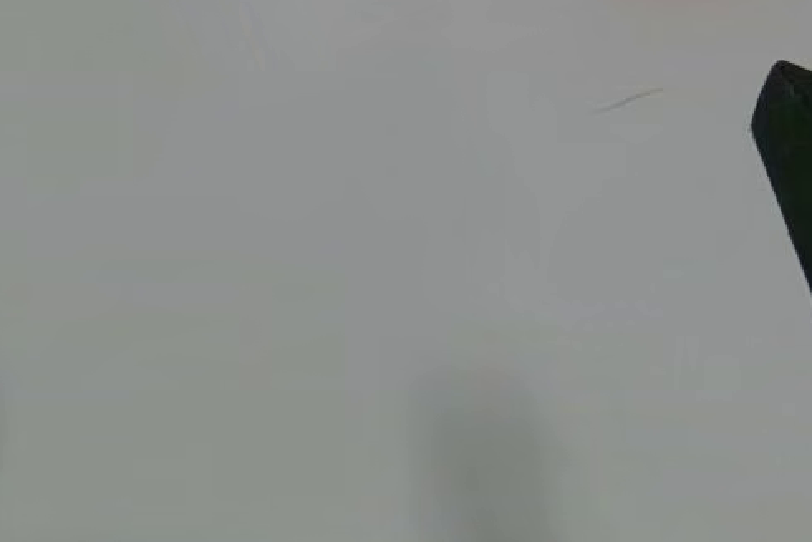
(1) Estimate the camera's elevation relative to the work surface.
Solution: 18.5 cm
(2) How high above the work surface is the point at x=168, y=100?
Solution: 0.0 cm
